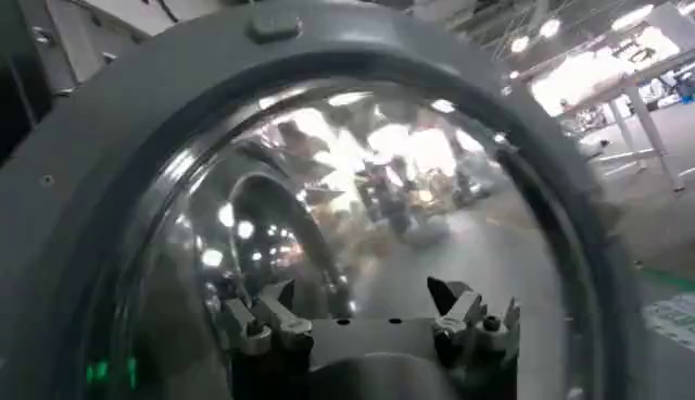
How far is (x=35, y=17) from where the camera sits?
14.77 inches
